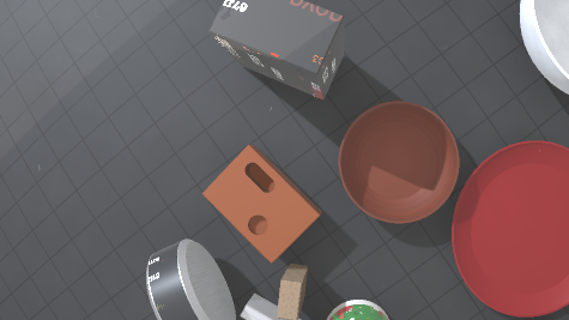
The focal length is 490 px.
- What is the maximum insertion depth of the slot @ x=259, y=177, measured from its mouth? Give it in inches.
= 0.7
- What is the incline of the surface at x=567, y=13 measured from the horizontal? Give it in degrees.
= 0
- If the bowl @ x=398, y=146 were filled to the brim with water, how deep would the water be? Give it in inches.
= 1.0
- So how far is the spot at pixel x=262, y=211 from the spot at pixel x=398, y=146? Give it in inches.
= 4.7
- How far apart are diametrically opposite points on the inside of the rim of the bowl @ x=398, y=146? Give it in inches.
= 3.5
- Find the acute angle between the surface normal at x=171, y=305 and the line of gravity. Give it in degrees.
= 6
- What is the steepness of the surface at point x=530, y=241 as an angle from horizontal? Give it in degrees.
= 0
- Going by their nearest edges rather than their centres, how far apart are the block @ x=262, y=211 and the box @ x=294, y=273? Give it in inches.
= 0.5
